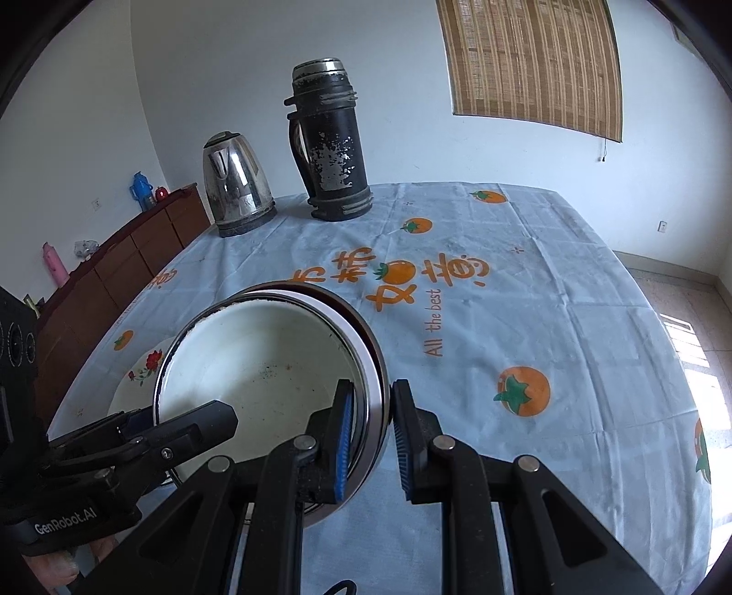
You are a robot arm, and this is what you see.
When you look at this picture and think about how far things are from the camera, which would you say is nearer, point (365, 259) or point (335, 472)? Should be point (335, 472).
Which one is less deep in the scene, point (326, 311) or point (148, 234)? Point (326, 311) is nearer the lens.
Given point (404, 424) and point (562, 490), return the one closer to the camera. That would be point (562, 490).
need distance point (562, 490) to point (423, 138) 71.4 inches or so.
What's the distance to point (423, 138) from the camera position? Around 57.0 inches.
Distance, point (335, 472) to point (404, 424)? ~1.2 inches
Straight-line distance, point (326, 311) to point (365, 259)? They're about 11.6 inches apart.
